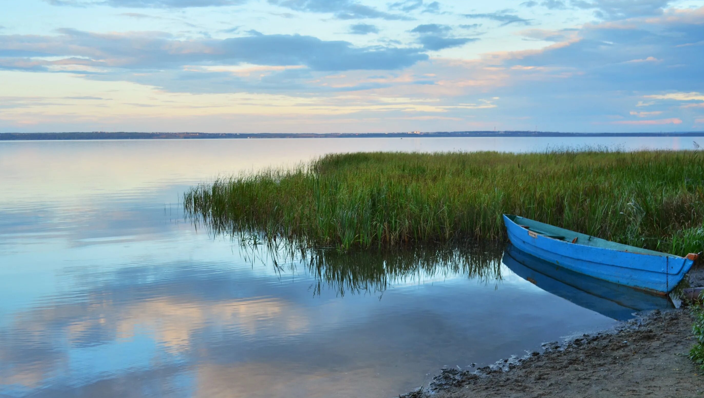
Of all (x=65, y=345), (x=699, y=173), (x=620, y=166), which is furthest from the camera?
(x=620, y=166)

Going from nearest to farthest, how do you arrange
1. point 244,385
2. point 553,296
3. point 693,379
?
point 693,379 → point 244,385 → point 553,296

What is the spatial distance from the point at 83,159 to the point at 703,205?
2262 inches

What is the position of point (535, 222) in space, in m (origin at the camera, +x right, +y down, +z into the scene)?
(3.92, 0.50, 10.87)

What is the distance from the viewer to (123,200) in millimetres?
21349

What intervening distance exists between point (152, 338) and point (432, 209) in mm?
6698

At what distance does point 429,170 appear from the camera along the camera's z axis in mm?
17560

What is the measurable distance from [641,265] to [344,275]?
4952 mm

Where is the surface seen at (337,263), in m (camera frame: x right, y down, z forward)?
(-0.30, 1.29, 10.26)

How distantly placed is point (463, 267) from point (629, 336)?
4366 millimetres

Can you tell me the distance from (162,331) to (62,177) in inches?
1173

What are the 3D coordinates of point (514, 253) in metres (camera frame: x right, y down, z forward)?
(3.50, 1.16, 10.95)

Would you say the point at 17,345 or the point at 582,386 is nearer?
the point at 582,386

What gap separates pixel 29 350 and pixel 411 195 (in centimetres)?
781

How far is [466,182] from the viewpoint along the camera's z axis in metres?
13.5

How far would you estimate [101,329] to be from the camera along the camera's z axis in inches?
280

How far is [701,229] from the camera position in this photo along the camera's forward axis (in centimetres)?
882

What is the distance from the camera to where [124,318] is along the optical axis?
24.8 feet

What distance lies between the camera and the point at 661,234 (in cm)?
987

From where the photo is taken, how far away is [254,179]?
53.7ft

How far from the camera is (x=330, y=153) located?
102ft

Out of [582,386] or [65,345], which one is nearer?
[582,386]

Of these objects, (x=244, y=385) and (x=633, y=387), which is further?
(x=244, y=385)
